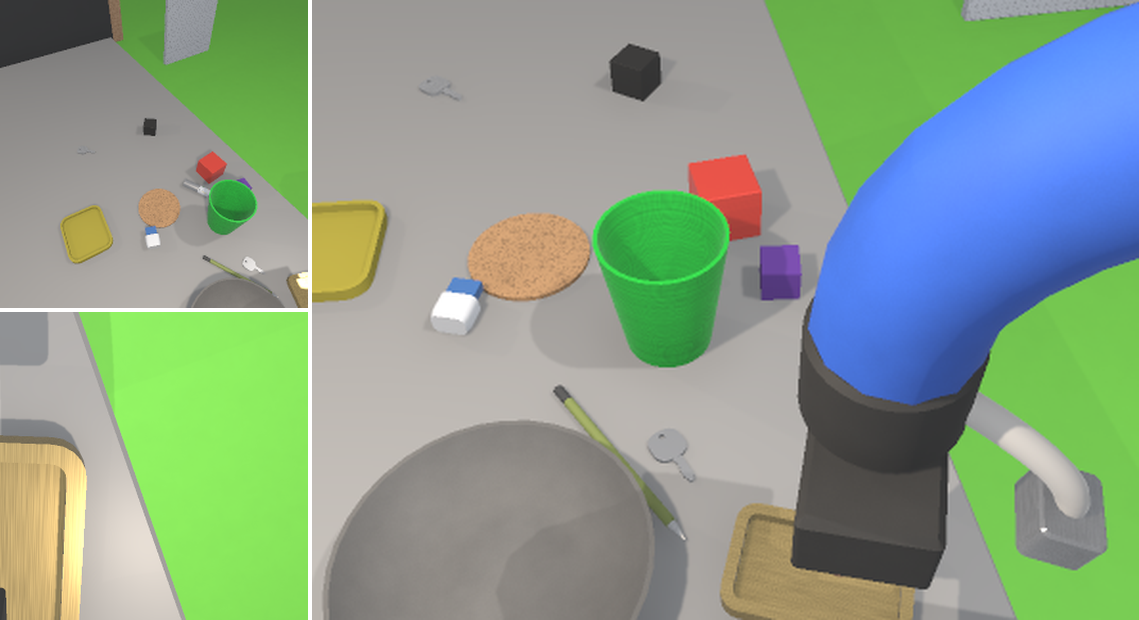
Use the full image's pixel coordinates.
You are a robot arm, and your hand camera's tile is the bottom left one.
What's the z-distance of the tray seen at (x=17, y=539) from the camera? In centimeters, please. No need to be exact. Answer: 15cm
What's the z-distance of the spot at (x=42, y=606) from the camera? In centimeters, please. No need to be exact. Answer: 16cm
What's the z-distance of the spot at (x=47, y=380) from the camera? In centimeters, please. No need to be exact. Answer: 13cm
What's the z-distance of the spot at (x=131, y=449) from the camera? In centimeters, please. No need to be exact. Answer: 105cm
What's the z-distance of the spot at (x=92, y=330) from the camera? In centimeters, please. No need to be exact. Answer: 93cm
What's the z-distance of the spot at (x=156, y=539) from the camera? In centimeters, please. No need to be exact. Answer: 17cm
